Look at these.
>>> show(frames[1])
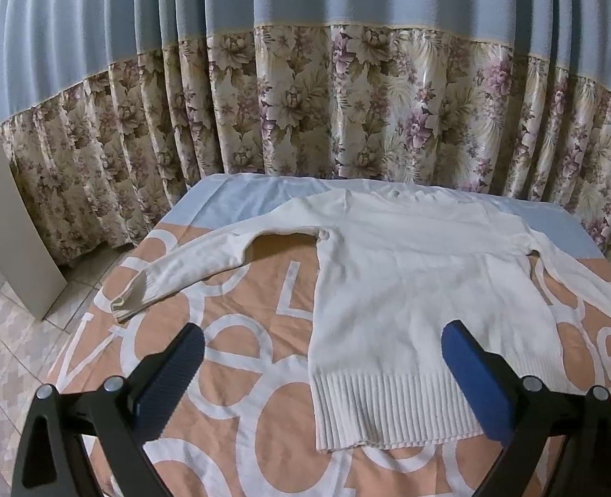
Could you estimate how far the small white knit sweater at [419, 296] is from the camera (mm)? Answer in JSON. {"estimate_mm": 380}
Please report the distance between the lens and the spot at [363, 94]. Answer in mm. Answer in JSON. {"estimate_mm": 724}
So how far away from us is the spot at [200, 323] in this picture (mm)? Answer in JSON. {"estimate_mm": 371}
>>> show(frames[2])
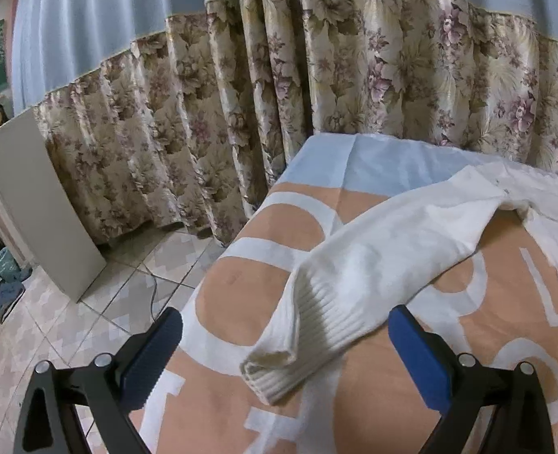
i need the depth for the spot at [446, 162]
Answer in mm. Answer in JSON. {"estimate_mm": 348}
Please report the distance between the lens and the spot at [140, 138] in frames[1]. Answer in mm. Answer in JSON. {"estimate_mm": 889}
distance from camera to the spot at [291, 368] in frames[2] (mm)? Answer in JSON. {"estimate_mm": 131}
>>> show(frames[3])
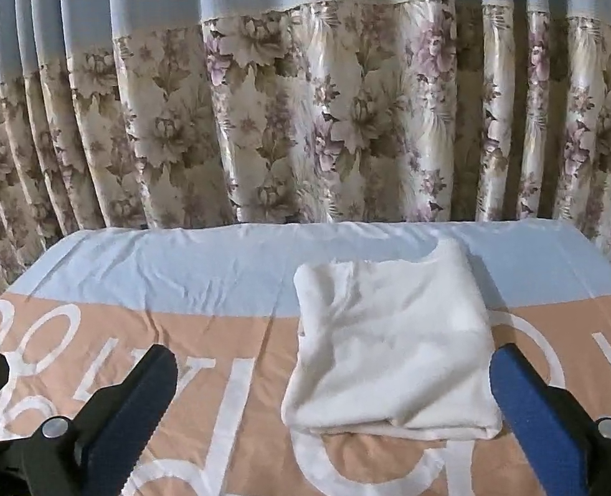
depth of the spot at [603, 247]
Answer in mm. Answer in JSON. {"estimate_mm": 720}
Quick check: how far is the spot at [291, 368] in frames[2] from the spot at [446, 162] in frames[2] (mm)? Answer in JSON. {"estimate_mm": 402}
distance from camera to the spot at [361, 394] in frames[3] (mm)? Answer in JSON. {"estimate_mm": 303}
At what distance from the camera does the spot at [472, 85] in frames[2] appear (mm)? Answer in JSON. {"estimate_mm": 457}
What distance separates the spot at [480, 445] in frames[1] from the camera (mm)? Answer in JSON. {"estimate_mm": 208}
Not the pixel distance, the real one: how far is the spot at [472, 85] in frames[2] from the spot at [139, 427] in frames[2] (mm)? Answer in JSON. {"estimate_mm": 888}
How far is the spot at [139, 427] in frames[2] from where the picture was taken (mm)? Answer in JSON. {"estimate_mm": 102}
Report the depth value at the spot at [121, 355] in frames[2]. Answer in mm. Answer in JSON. {"estimate_mm": 65}
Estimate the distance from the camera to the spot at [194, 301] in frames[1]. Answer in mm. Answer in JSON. {"estimate_mm": 401}
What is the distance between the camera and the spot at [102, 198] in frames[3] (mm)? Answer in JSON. {"estimate_mm": 897}
